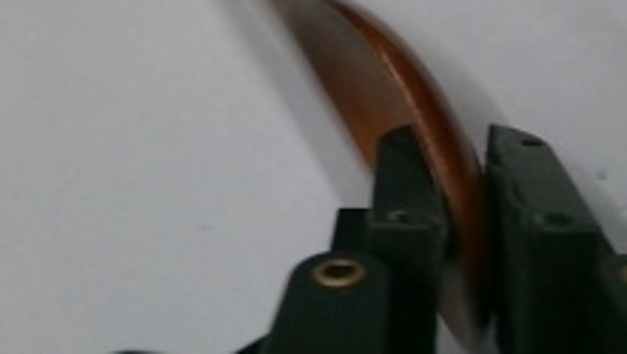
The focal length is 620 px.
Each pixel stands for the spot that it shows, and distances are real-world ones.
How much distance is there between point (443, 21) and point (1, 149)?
0.101 m

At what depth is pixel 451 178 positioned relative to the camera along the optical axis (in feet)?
0.281

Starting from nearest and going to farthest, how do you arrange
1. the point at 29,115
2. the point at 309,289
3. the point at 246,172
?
the point at 309,289 < the point at 246,172 < the point at 29,115

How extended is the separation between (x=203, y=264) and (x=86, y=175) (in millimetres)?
35

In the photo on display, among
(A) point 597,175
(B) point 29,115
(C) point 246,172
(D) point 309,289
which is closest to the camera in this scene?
(D) point 309,289

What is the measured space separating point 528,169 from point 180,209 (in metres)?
0.072

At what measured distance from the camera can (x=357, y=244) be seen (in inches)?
3.16

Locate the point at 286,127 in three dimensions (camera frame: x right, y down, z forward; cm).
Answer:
(-0.5, -1.0, 12.5)

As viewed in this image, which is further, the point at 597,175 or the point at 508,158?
the point at 597,175

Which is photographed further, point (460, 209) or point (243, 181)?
point (243, 181)

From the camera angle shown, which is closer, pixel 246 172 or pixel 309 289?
pixel 309 289

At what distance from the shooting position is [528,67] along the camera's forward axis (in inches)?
4.60

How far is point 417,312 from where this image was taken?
0.075 meters

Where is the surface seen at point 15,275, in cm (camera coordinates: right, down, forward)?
(-5.9, 1.9, 13.4)

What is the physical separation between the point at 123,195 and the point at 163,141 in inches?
0.53

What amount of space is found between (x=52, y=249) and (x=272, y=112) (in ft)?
0.170

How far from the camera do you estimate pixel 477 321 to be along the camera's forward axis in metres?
0.083

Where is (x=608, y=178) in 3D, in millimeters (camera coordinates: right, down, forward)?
(53, 0, 106)

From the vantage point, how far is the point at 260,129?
0.129 metres

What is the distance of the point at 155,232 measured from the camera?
0.128m

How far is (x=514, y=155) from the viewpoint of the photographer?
8.5 cm

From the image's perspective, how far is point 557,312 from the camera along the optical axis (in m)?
0.072
